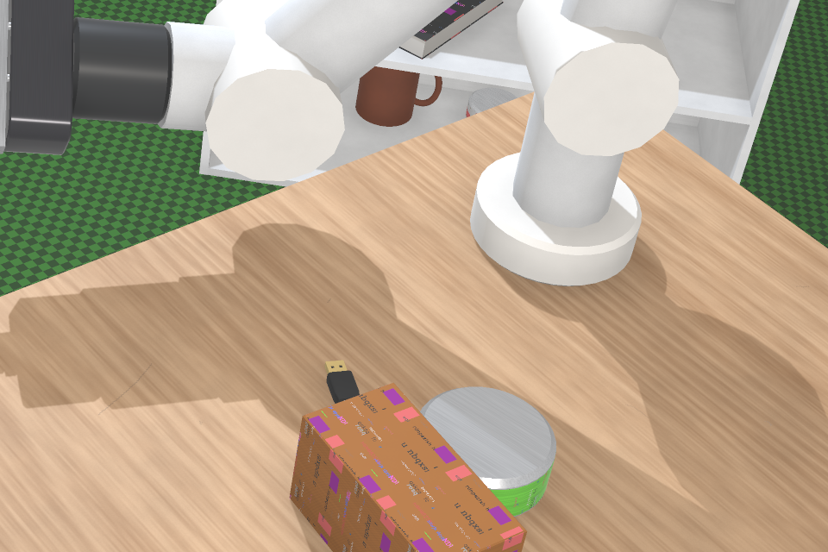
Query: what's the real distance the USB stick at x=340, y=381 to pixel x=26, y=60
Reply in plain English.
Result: The actual distance between the USB stick at x=340, y=381 and pixel x=26, y=60 is close to 27.7 centimeters.
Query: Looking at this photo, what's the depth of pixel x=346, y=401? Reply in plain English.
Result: Seen from the camera, pixel x=346, y=401 lies at a depth of 107.2 centimeters.
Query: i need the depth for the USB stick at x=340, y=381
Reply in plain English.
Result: In camera coordinates, the USB stick at x=340, y=381 has a depth of 117.1 centimeters.
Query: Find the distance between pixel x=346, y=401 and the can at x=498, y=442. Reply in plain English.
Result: The real-world distance between pixel x=346, y=401 and the can at x=498, y=442 is approximately 10.1 centimeters.
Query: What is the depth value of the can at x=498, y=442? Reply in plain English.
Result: Looking through the camera, the can at x=498, y=442 is about 111.4 centimeters away.
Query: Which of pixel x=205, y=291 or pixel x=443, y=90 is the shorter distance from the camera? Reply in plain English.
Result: When pixel x=205, y=291 and pixel x=443, y=90 are compared by distance to the camera, the closer is pixel x=205, y=291.
